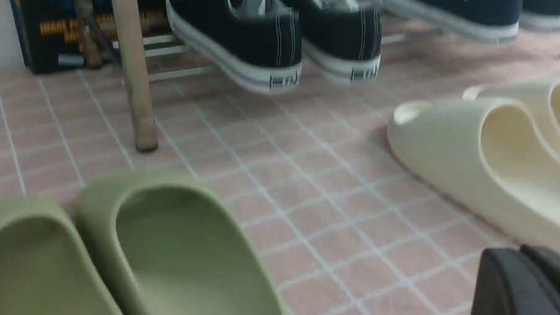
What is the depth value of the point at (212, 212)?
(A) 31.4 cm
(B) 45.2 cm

(B)

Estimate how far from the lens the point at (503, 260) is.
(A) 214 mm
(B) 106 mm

(B)

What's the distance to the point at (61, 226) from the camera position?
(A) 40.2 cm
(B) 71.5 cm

(A)

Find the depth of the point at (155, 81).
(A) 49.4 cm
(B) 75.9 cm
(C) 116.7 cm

(B)

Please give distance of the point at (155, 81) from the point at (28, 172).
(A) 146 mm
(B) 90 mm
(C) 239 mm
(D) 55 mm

(C)

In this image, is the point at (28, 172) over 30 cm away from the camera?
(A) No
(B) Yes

(B)

